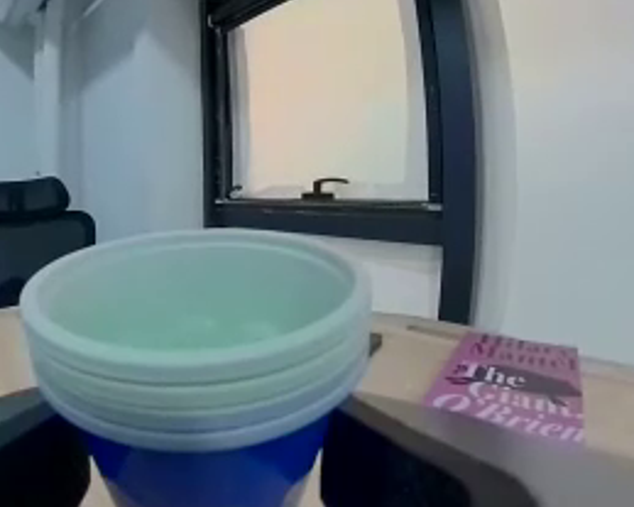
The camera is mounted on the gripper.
[request] If you measured from the camera, would the black office chair at column 3, row 233 or point column 520, row 366 be closer? Reply in plain English.
[reply] From the camera's viewpoint, the closer of the black office chair at column 3, row 233 and point column 520, row 366 is point column 520, row 366.
[request] whats closer to the camera point column 265, row 184 or point column 512, row 20
Reply in plain English.
[reply] Of point column 265, row 184 and point column 512, row 20, nearest the camera position is point column 512, row 20.
[request] Guess how far point column 74, row 226 is from the lens. Measure in cm. Reply in plain English.
[reply] The range from the camera to point column 74, row 226 is 115.8 cm.
[request] Compute the depth of point column 118, row 37 in camera coordinates. Measure in cm. Reply in plain English.
[reply] Point column 118, row 37 is at a depth of 123.4 cm.
[request] between point column 532, row 145 and point column 517, row 378 which is further from camera
Reply in plain English.
[reply] Of point column 532, row 145 and point column 517, row 378, the one farther from the camera is point column 532, row 145.
[request] For the log: distance between the black office chair at column 3, row 233 and point column 532, row 145 in cm? Reply in plain English.
[reply] The black office chair at column 3, row 233 and point column 532, row 145 sit about 156.4 cm from each other.
